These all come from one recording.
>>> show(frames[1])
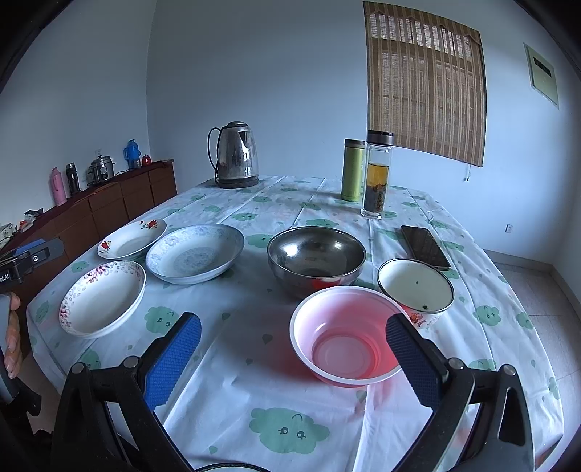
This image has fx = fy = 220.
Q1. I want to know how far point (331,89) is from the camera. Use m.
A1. 1.512 meters

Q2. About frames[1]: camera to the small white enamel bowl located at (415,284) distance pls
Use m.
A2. 0.288 meters

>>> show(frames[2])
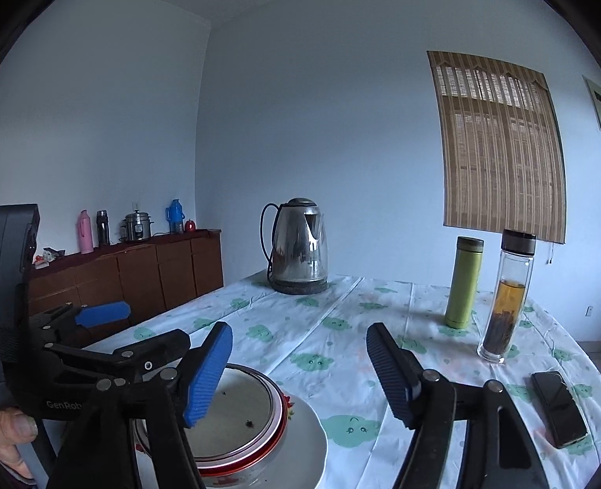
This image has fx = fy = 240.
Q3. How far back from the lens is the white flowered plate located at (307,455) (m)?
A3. 0.141 meters

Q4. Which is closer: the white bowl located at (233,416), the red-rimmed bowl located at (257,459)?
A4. the red-rimmed bowl

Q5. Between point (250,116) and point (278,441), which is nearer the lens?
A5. point (278,441)

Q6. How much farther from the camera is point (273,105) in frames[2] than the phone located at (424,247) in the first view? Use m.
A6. 1.595 meters

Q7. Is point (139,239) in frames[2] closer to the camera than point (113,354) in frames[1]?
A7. no

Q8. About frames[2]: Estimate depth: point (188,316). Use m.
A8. 0.470 meters

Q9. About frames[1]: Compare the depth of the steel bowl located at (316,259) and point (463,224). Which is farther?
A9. point (463,224)

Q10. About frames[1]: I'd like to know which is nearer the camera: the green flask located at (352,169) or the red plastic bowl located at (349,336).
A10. the red plastic bowl

